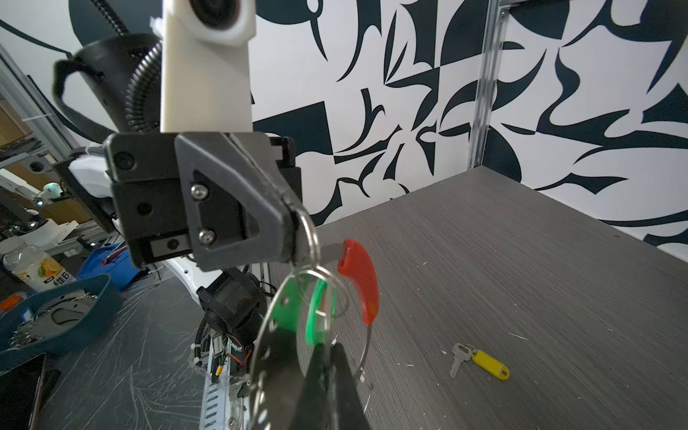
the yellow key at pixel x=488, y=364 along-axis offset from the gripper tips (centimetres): 15.8
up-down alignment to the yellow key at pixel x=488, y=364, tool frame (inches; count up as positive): -9.8
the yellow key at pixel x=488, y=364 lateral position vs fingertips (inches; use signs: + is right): 9.3
